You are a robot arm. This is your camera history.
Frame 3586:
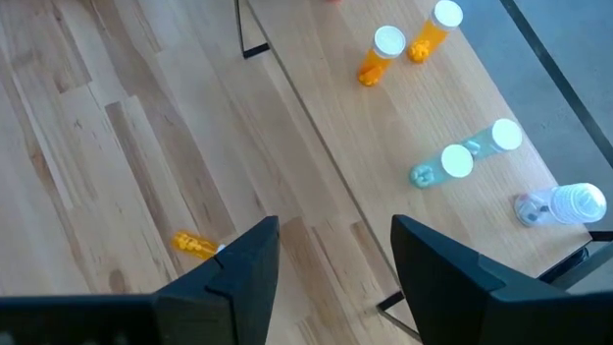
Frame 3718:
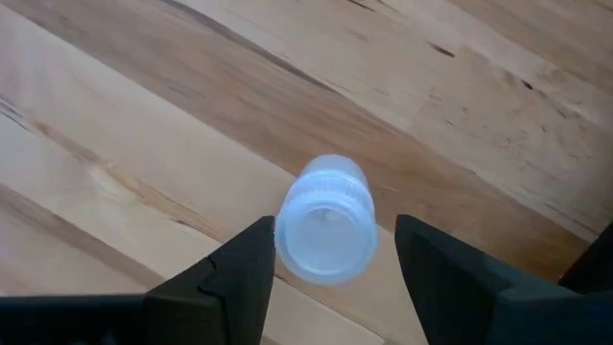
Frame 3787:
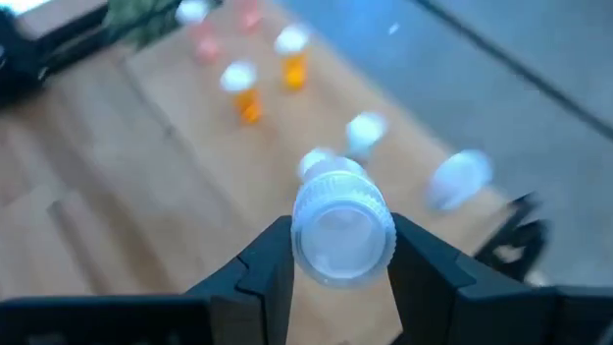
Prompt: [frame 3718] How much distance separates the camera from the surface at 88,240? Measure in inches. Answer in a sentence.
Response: The depth of the surface at 88,240 is 7 inches.

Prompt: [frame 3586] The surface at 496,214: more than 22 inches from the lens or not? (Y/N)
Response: N

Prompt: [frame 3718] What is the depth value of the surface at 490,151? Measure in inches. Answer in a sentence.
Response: Measured from the camera, the surface at 490,151 is 6 inches away.

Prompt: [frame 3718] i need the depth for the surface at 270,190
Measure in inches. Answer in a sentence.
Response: The estimated depth of the surface at 270,190 from the camera is 6 inches.

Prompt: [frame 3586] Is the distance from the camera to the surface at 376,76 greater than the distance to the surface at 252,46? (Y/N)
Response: N

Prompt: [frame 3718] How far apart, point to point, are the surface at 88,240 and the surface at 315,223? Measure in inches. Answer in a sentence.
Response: The distance from the surface at 88,240 to the surface at 315,223 is 6 inches.

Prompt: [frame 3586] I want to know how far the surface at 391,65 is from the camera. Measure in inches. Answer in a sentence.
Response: The surface at 391,65 has a depth from the camera of 13 inches.

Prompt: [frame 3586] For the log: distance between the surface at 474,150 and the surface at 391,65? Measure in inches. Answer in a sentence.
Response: Measured in 3D, the distance from the surface at 474,150 to the surface at 391,65 is 5 inches.

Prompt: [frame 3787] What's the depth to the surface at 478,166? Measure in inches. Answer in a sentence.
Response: The z-distance from the camera to the surface at 478,166 is 9 inches.

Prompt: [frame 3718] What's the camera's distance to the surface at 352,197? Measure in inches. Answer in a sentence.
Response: The depth of the surface at 352,197 is 4 inches.

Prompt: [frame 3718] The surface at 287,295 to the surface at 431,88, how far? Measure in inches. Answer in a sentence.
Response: The Euclidean distance from the surface at 287,295 to the surface at 431,88 measures 5 inches.

